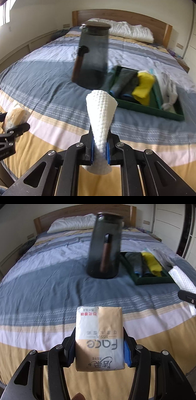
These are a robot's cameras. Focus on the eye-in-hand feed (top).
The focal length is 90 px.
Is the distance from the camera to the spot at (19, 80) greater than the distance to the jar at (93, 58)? Yes
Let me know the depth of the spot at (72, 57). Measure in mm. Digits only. 604
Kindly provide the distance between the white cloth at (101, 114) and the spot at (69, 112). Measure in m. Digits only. 0.231
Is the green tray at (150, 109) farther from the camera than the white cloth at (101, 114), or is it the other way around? green tray
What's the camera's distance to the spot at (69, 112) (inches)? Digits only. 12.4
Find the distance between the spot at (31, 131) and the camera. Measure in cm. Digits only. 25.5
